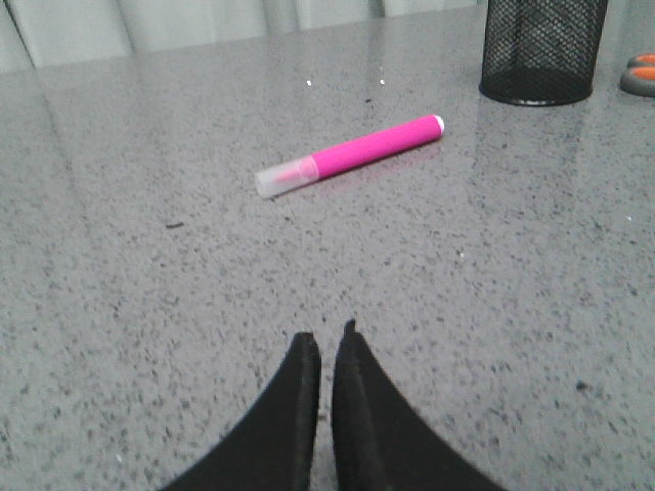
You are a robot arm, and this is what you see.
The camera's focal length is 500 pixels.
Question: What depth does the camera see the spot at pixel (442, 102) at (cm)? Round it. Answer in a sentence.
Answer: The spot at pixel (442, 102) sits about 38 cm away.

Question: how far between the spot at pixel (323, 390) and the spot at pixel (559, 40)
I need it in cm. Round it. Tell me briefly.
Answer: approx 29 cm

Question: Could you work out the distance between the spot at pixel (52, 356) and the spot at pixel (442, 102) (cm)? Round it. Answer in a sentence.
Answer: They're about 31 cm apart.

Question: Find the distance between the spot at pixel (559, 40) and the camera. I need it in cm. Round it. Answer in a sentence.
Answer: That's 34 cm.

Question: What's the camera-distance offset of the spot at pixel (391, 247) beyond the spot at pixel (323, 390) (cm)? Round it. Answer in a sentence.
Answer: That's about 6 cm.

